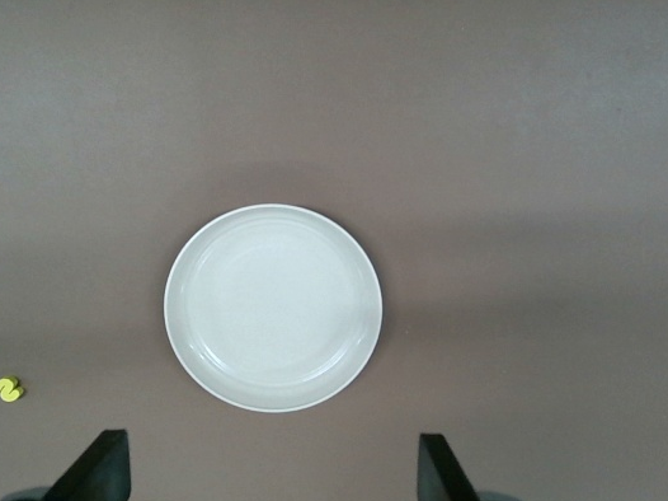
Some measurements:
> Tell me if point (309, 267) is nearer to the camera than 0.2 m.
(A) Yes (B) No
B
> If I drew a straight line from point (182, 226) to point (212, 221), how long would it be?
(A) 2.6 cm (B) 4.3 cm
B
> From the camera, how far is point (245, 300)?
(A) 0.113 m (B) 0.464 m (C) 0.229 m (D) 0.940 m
B
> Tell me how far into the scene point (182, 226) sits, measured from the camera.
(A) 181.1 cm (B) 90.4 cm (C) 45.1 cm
C
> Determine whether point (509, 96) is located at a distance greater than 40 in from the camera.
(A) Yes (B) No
B
